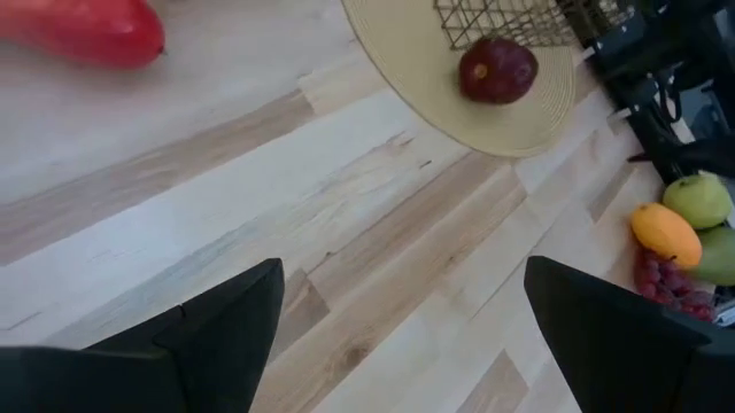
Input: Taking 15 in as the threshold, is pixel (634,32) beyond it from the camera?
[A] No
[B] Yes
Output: B
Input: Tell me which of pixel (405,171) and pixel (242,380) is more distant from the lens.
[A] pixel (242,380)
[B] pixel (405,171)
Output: B
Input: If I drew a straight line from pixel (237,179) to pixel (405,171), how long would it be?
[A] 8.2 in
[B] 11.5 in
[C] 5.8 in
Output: C
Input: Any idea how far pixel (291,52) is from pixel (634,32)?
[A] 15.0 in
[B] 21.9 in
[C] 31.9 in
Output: B
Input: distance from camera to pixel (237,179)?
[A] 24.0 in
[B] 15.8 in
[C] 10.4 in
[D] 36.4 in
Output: C
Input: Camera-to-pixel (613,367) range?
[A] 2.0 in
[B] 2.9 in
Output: B
